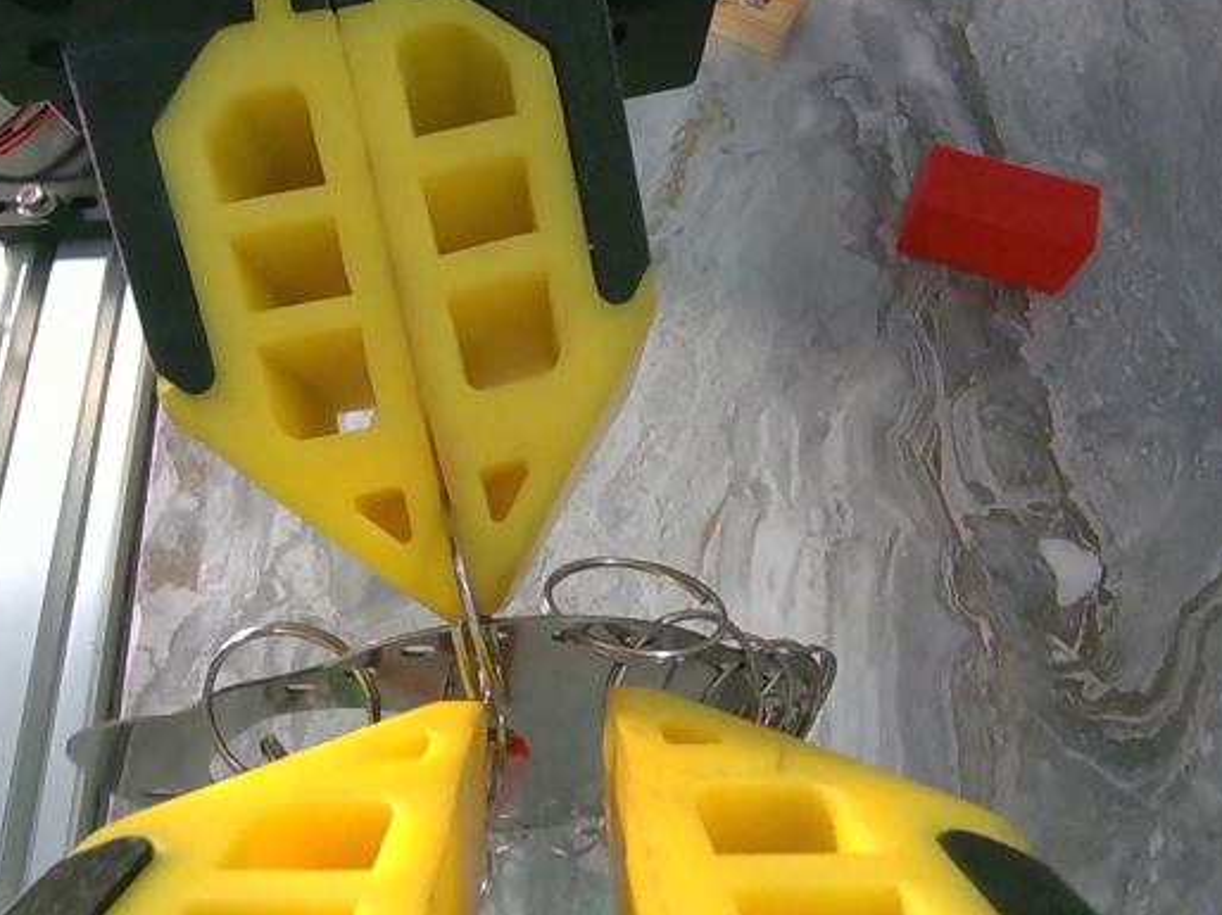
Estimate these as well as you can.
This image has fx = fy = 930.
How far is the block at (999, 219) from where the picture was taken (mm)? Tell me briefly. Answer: 320mm.
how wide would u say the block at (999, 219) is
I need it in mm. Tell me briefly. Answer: 39mm, roughly.
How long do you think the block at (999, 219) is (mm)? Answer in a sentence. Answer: It measures roughly 62mm.
